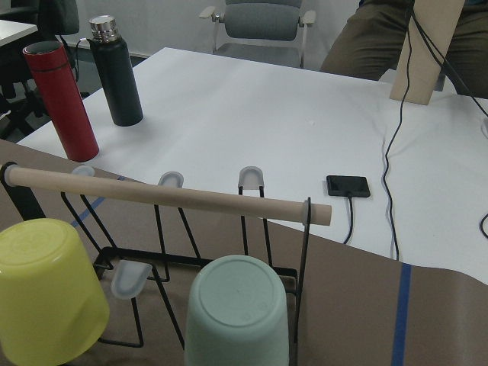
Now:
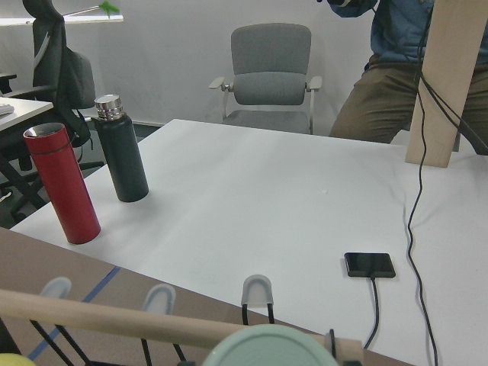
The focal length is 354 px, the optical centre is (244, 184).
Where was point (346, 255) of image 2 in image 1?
[328, 177]
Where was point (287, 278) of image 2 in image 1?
[273, 196]
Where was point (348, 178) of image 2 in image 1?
[334, 111]
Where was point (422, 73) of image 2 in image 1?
[413, 11]
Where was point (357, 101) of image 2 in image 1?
[350, 37]
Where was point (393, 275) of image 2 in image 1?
[368, 195]
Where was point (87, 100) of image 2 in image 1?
[70, 25]
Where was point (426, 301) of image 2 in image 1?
[394, 216]
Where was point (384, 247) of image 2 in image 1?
[362, 172]
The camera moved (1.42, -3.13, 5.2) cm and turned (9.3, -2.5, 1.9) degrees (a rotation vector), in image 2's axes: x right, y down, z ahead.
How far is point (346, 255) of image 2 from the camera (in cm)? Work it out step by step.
In image 1: (328, 177)
Lens distortion: small
Without the rotation = (328, 177) rotated by (-9.3, 2.5, -1.9) degrees = (346, 232)
Parallax in y = 232 - 255 = -23 px
Pixels from centre = 232 - 184 = 48 px
Depth = (focal length * move down - pixels from centre * move ahead) / parallax = (354 * (-3.13) - 48 * 5.2) / (-23) = (-1108.02 - 249.6) / (-23) = -1357.62 / (-23) = 59.0 cm
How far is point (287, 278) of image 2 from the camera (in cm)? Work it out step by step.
In image 1: (273, 196)
Lens distortion: small
Without the rotation = (273, 196) rotated by (-9.3, 2.5, -1.9) degrees = (291, 253)
Parallax in y = 253 - 278 = -25 px
Pixels from centre = 253 - 184 = 69 px
Depth = (focal length * move down - pixels from centre * move ahead) / parallax = (354 * (-3.13) - 69 * 5.2) / (-25) = (-1108.02 - 358.8) / (-25) = -1466.82 / (-25) = 58.7 cm
